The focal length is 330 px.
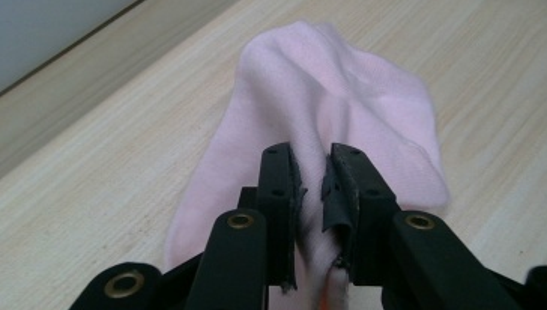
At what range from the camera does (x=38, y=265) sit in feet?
0.445

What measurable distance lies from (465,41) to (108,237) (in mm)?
209

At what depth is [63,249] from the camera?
0.454ft

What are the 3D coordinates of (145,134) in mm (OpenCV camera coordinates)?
(-62, -10, 160)

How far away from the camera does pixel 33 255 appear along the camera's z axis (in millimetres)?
138

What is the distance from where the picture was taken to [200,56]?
180 millimetres

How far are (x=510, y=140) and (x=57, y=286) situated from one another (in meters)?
0.212

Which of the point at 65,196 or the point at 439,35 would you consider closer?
the point at 65,196

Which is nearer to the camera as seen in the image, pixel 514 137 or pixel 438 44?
pixel 514 137

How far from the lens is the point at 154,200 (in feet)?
0.480

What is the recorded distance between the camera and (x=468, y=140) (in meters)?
0.155

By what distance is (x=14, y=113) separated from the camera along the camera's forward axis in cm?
16.7

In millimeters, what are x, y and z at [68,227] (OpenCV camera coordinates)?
(-88, 31, 142)

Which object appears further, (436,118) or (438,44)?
(438,44)

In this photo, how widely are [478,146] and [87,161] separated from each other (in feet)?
0.611

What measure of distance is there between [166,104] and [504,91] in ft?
0.578

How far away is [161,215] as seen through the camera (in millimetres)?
143

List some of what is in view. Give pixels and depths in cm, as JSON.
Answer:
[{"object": "pale wood-grain bench", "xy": [505, 71], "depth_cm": 17.2}]
